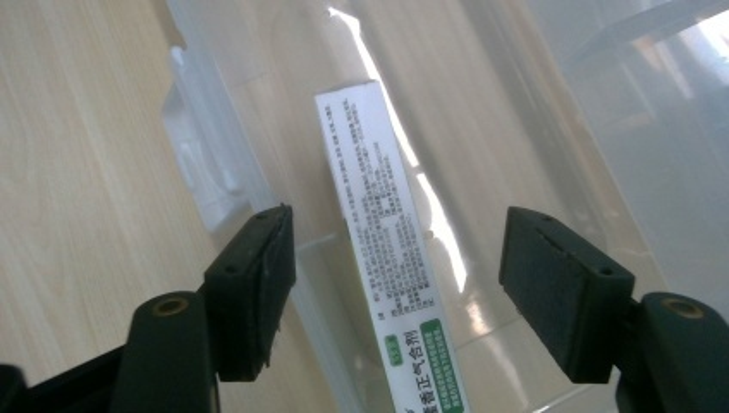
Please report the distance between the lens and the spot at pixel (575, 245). 7.8 cm.
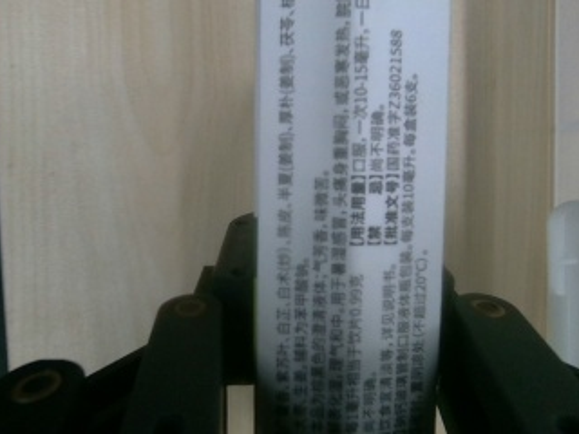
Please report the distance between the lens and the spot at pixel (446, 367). 7.3 cm.
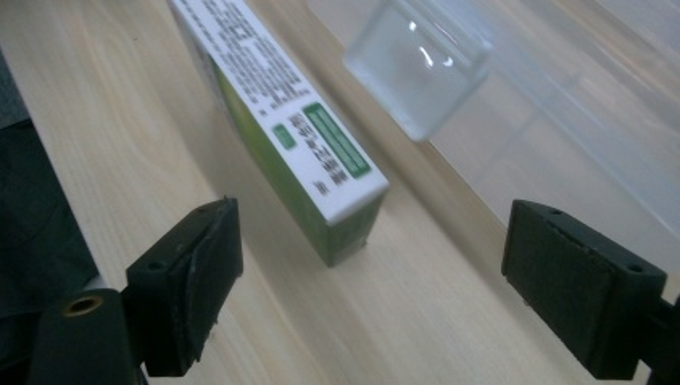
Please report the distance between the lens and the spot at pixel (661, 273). 6.4 cm.
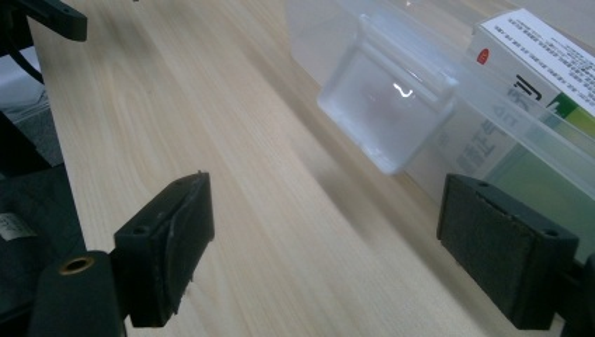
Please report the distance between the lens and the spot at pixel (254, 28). 31.2 cm.
